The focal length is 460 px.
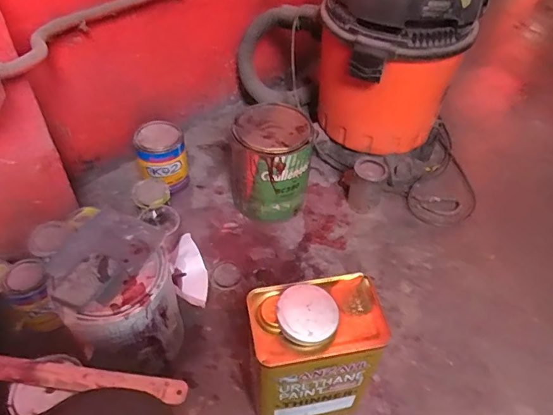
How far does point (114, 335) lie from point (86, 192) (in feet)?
1.726

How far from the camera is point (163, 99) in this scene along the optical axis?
108.7 centimetres

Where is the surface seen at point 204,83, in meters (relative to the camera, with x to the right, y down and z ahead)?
(-0.181, -0.311, 1.144)

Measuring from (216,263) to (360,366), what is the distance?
0.413 meters

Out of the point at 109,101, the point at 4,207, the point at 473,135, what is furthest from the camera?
the point at 473,135

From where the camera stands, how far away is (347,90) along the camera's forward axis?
3.351ft

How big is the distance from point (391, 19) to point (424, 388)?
0.668m

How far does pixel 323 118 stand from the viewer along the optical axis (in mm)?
1115

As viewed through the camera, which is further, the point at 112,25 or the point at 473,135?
the point at 473,135

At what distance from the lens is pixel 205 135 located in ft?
3.925

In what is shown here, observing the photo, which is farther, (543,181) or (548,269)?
(543,181)

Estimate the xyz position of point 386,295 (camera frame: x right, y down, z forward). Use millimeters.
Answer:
(213, 170, 888)

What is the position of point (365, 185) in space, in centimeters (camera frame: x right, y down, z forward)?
(19.5, -4.9, 100.3)

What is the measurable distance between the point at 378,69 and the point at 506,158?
1.848 feet

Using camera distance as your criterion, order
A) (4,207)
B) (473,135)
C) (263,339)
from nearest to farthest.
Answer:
(263,339)
(4,207)
(473,135)

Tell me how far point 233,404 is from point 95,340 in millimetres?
253

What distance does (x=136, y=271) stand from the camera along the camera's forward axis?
659mm

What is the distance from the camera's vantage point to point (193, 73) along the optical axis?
43.36 inches

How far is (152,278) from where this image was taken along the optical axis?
64.5 centimetres

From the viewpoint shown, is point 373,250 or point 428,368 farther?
point 373,250

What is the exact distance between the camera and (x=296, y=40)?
110.2 cm

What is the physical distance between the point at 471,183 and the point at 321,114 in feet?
1.341

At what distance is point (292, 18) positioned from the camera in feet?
3.686
